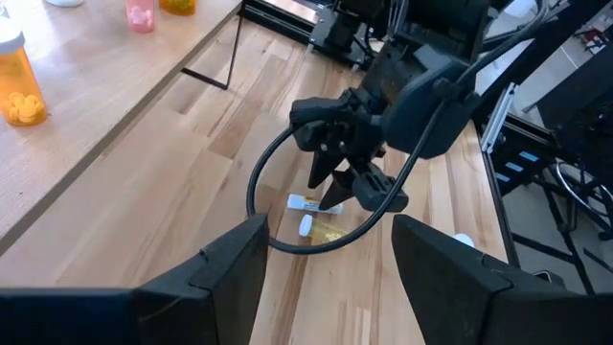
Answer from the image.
Determine if the end effector, advanced 5 cm along its pointing direction, would still be short of the orange bottle at [22, 103].
A. Yes B. No
A. Yes
From the wrist camera's point of view, how high or low is the pinkish bottle at [141, 20] relative to the gripper's aim?
A. 9.3 cm down B. 9.3 cm up
B. 9.3 cm up
From the fingertips, how far forward (along the gripper axis) is the pinkish bottle at [141, 20]?
A. 22.3 cm B. 42.3 cm
A. 22.3 cm
Does the end effector need a leftward or rightward shift to align with the white cap at [307, 219]?
A. right B. left
B. left
